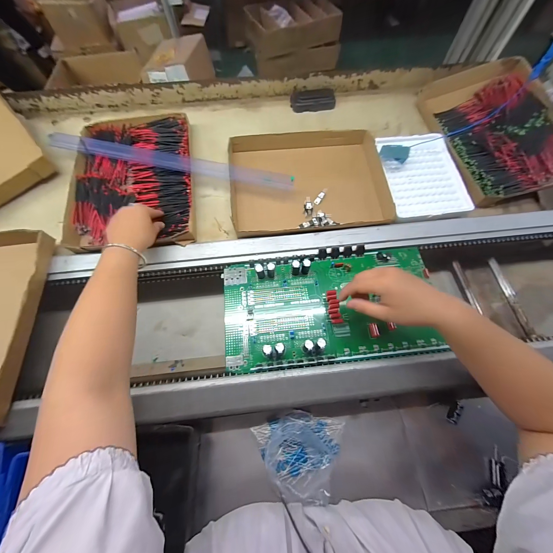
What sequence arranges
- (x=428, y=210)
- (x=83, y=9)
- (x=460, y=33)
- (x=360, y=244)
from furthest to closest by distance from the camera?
(x=83, y=9), (x=460, y=33), (x=428, y=210), (x=360, y=244)

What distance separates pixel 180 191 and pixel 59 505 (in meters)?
0.461

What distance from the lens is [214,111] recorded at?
58.7 cm

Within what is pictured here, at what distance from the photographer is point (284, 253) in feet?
1.429

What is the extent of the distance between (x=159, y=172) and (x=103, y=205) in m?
0.125

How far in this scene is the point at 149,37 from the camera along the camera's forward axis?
153.7 cm

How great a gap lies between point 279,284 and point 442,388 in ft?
1.005

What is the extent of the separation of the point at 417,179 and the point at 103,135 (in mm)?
682

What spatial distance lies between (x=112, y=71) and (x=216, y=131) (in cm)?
105.7

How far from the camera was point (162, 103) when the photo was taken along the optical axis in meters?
0.592

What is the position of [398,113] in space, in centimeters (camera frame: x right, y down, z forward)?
(30.2, -40.3, 59.2)

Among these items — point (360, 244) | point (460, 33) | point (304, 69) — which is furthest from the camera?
point (304, 69)

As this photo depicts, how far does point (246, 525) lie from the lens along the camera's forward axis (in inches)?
9.38

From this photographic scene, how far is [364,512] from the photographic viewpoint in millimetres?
252

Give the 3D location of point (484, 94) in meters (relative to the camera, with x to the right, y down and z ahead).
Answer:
(0.473, -0.412, 0.544)

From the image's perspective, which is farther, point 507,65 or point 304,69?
point 304,69

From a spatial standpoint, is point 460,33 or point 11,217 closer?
point 11,217

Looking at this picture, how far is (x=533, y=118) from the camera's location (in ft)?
1.693

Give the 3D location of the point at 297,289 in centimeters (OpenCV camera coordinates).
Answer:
(3.6, 2.3, 42.1)

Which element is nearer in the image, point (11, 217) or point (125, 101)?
point (11, 217)

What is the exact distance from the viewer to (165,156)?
0.498 meters

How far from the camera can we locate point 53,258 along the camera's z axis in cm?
43.5

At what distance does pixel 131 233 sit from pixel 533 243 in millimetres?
815
